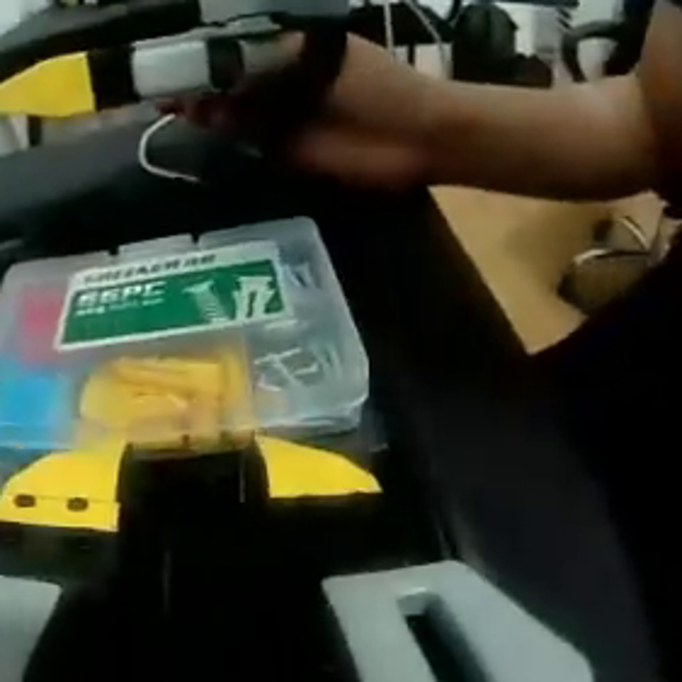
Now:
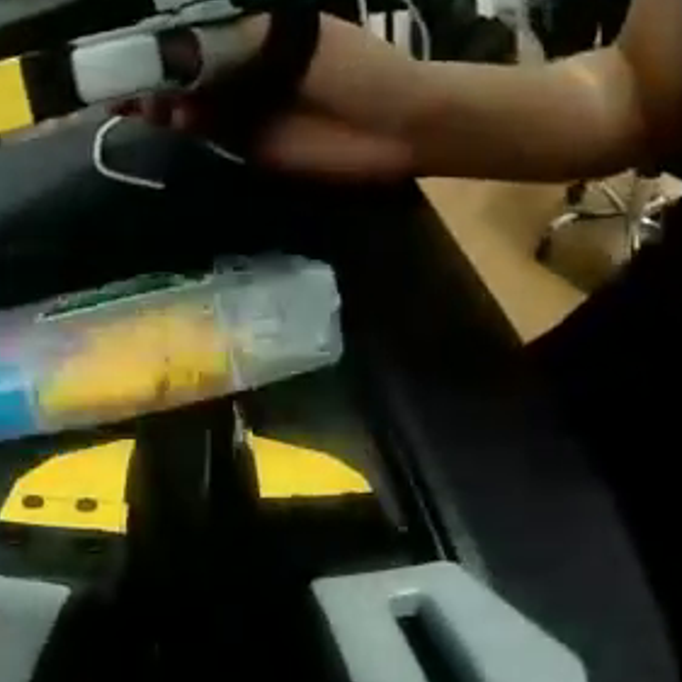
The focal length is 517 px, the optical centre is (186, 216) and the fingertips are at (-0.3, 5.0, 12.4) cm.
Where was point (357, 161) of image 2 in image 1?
[377, 166]
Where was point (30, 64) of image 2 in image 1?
[94, 58]
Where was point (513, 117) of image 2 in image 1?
[526, 135]
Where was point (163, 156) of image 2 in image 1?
[202, 155]
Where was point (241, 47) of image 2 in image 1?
[278, 59]
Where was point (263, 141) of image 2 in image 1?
[292, 144]
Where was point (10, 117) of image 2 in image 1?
[74, 104]
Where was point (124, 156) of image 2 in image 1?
[166, 154]
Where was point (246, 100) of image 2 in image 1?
[279, 107]
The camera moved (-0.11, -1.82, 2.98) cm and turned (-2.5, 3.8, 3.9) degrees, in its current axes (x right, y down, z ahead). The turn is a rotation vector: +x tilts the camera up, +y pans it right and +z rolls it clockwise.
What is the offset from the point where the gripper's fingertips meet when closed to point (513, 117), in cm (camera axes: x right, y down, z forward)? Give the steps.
Match in image 1: (526, 135)
Lens distortion: too large to triangulate
Depth by eye ≈ 21.7 cm
Right of the camera ≈ 16.3 cm
Down from the camera ≈ -4.9 cm
Offset = (right, down, depth) − fingertips = (16.3, -4.9, 21.7) − (-0.3, 5.0, 12.4) = (16.6, -9.9, 9.3) cm
Between the fingers? no
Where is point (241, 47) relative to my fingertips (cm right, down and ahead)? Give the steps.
Match in image 1: (278, 59)
Lens distortion: too large to triangulate
Depth by eye ≈ 19.8 cm
Right of the camera ≈ 2.2 cm
Down from the camera ≈ -6.8 cm
Offset = (right, down, depth) − fingertips = (2.2, -6.8, 19.8) − (-0.3, 5.0, 12.4) = (2.5, -11.8, 7.4) cm
Between the fingers? no
